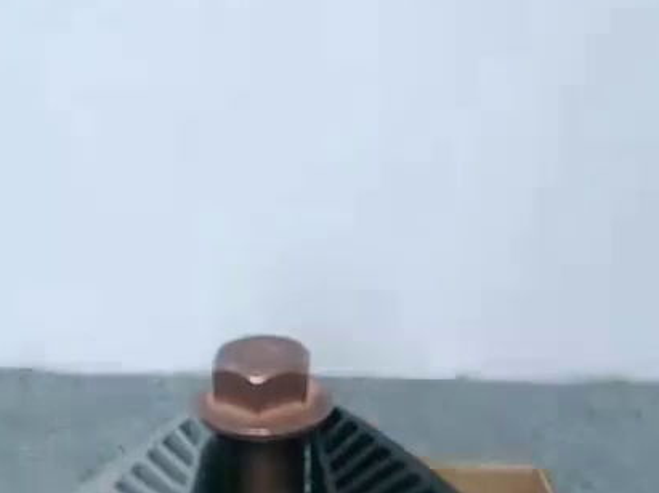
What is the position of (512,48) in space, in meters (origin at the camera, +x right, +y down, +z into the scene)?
(0.098, -0.106, 0.396)

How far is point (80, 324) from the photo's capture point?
0.45 m

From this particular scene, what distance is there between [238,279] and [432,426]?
0.15m

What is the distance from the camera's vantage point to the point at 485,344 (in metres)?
0.51

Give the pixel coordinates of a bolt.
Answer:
[265,386]

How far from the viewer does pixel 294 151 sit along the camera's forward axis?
1.346 ft

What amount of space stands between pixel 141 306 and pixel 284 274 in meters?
0.09

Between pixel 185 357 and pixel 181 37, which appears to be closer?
pixel 181 37

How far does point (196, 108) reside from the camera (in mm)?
389

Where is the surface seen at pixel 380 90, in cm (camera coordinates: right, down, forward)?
(2.8, -8.4, 39.8)

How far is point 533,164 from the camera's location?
1.428 feet

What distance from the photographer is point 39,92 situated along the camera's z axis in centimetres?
37.3

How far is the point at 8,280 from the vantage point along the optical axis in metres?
0.43

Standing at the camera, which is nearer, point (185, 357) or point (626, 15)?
point (626, 15)

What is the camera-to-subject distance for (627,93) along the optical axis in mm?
419

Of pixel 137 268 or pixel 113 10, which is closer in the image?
pixel 113 10

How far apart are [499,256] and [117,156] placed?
242 millimetres

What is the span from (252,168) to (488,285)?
177 millimetres
